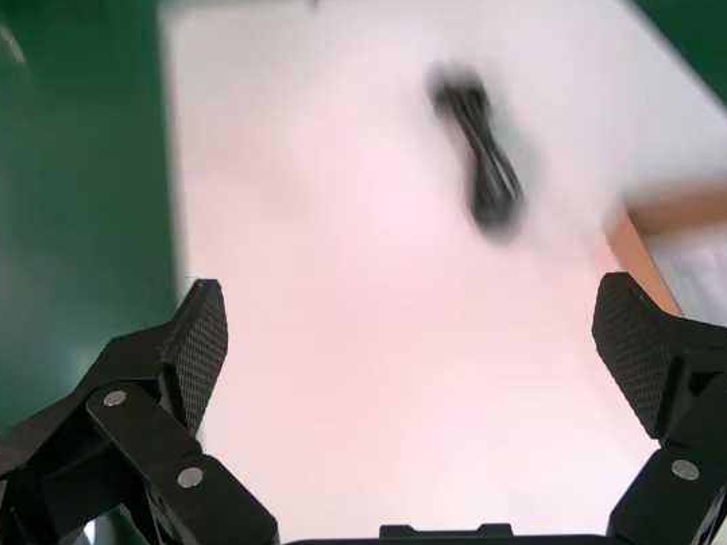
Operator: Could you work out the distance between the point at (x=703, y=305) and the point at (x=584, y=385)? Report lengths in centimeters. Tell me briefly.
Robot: About 12.9 cm.
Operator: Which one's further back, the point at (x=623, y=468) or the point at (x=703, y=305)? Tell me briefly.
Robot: The point at (x=703, y=305), I'd say.
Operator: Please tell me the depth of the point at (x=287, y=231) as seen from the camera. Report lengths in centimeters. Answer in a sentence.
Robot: The camera is 53.1 cm from the point at (x=287, y=231).
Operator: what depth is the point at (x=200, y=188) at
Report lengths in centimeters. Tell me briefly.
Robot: 55.9 cm from the camera.
